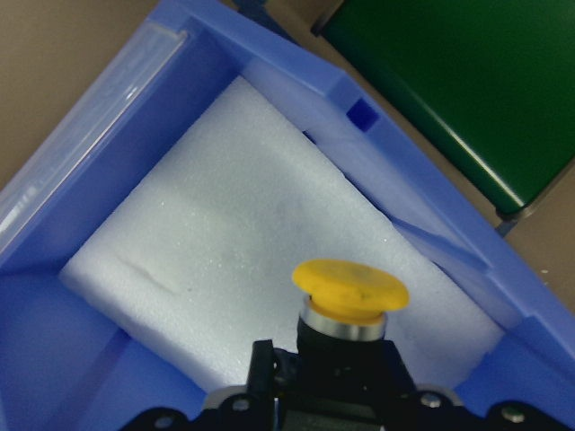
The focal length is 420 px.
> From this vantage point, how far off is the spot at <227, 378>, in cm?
28.0 centimeters
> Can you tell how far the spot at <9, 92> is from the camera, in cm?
26.5 centimeters
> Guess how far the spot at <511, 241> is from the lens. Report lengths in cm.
31.5 centimeters
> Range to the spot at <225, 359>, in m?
0.278 meters
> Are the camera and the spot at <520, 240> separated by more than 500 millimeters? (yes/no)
no
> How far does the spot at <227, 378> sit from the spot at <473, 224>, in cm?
19.4 centimeters
